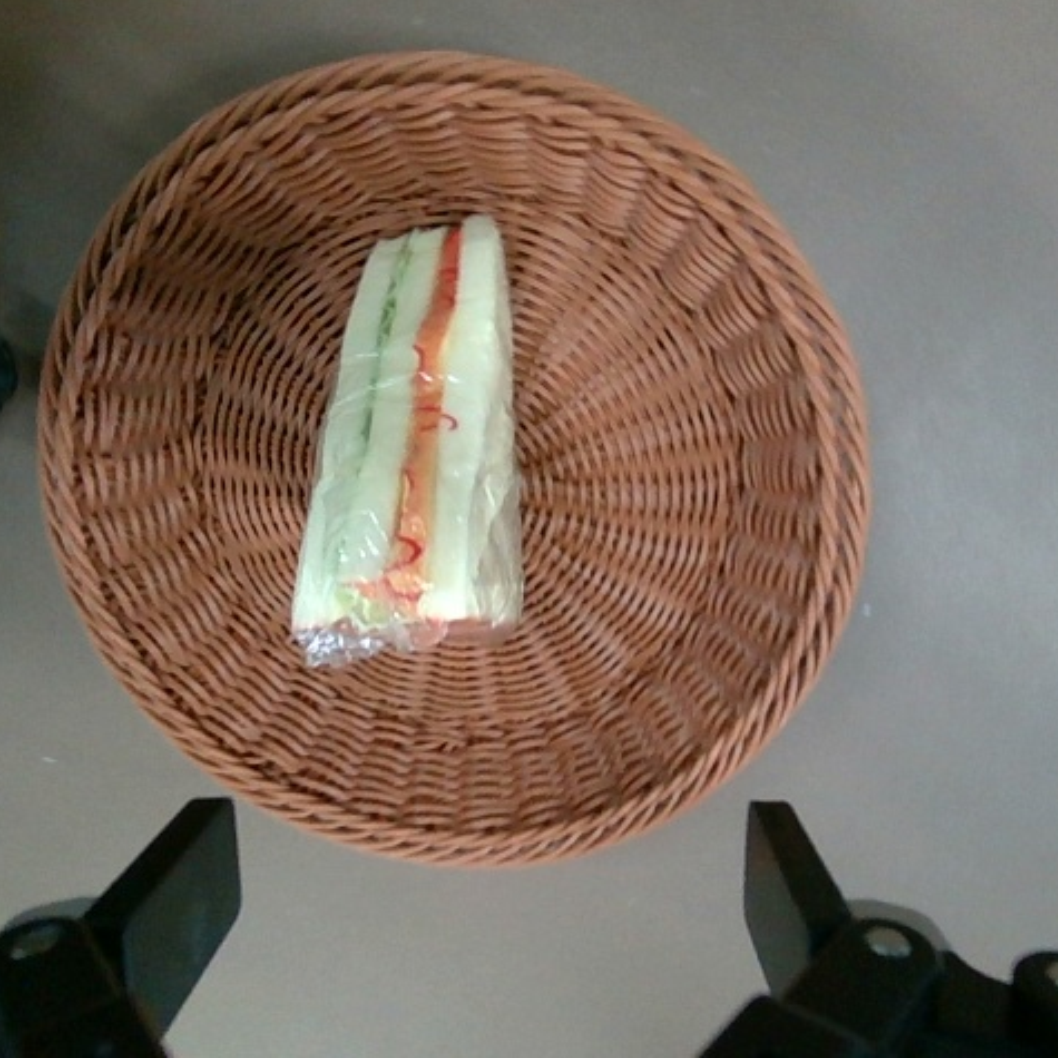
Bucketing x into two bins where bin 0 is the left half, which does the part of the basket at <733, 435> fall in, column 1 or column 0?
[a] column 0 [b] column 1
Answer: [b]
The basket at <733, 435> should sit in the middle of the final image. Adding canvas is not allowed, only trimming: which side, left or right?
[a] left [b] right
Answer: [a]
